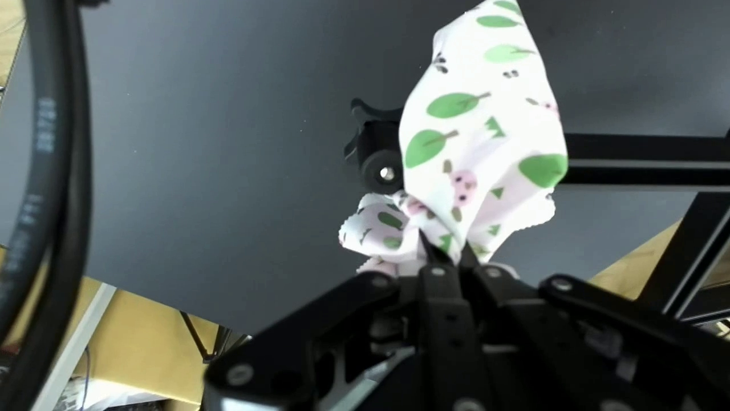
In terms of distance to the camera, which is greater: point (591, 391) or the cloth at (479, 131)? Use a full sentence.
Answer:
Of point (591, 391) and the cloth at (479, 131), the one farther from the camera is the cloth at (479, 131).
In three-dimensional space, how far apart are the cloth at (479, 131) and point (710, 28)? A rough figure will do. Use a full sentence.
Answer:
A string stretched from the cloth at (479, 131) to point (710, 28) would measure 16 inches.
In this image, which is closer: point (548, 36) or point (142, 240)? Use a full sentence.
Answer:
Comparing point (548, 36) and point (142, 240), the smaller distance from the camera belongs to point (548, 36).
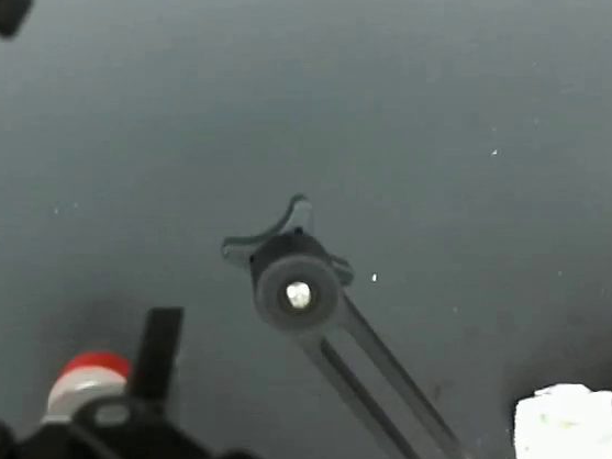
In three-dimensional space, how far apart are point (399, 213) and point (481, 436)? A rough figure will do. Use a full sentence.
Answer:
A string stretched from point (399, 213) to point (481, 436) would measure 6 inches.
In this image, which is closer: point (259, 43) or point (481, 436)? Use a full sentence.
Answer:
Comparing point (259, 43) and point (481, 436), the smaller distance from the camera belongs to point (259, 43).
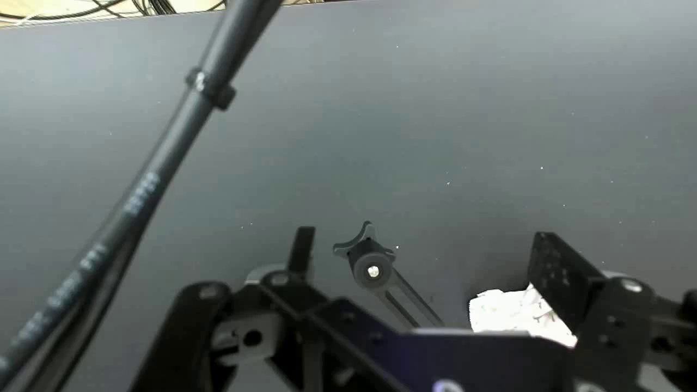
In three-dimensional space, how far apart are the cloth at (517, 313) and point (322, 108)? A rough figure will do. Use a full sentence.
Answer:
A string stretched from the cloth at (517, 313) to point (322, 108) would measure 13 inches.
